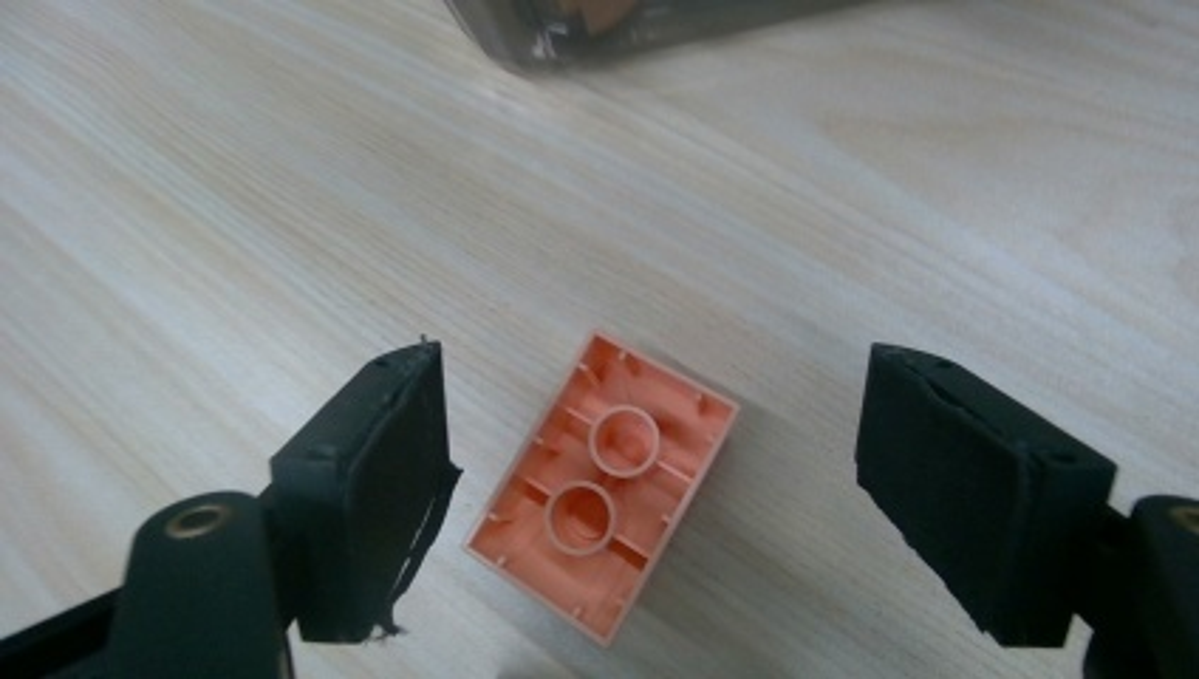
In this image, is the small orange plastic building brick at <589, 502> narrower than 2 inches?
yes
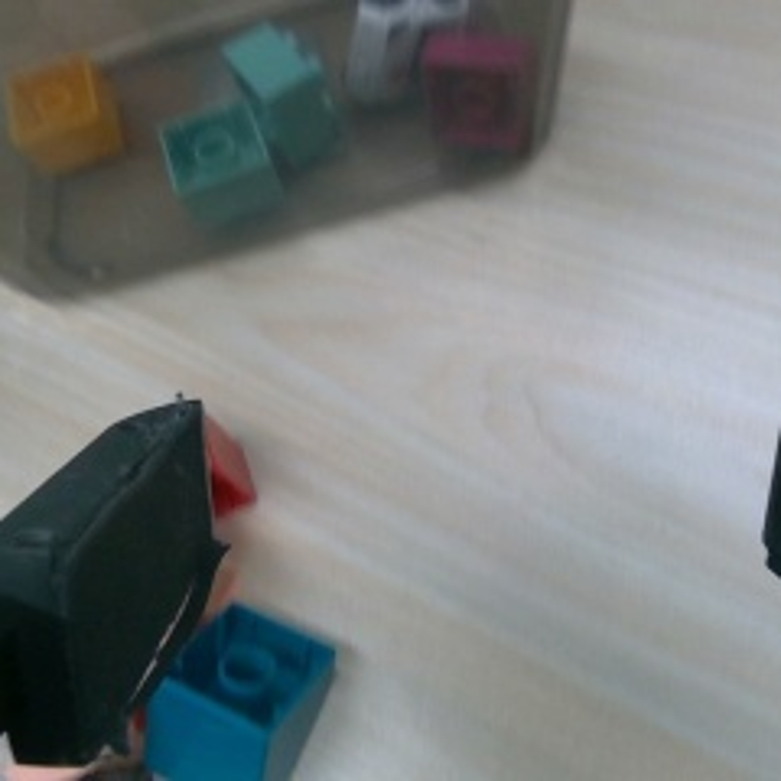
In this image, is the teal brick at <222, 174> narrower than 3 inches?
yes
